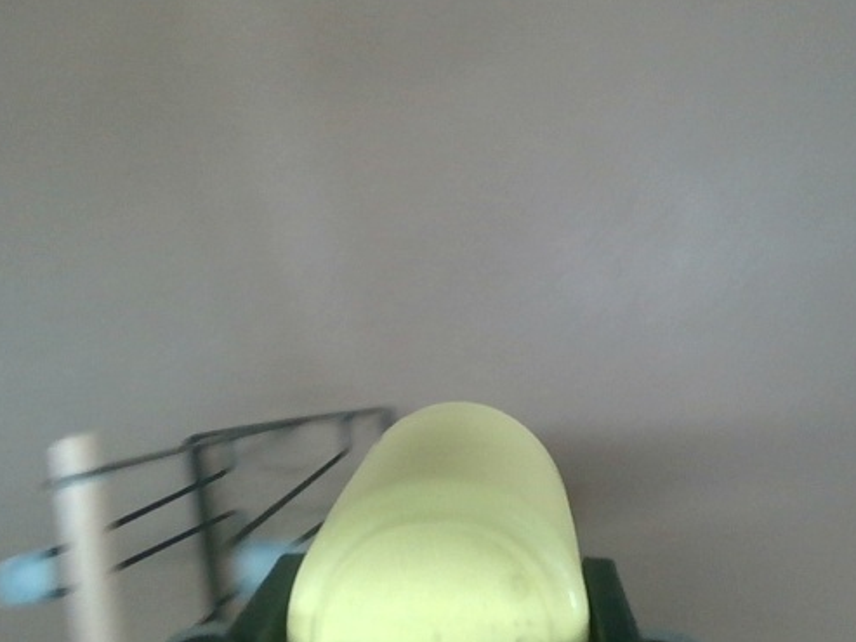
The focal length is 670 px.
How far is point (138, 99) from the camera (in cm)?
43.0
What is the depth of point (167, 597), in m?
0.427
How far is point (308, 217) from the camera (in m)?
0.410
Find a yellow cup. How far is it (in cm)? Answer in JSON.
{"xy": [440, 611], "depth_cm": 12.1}
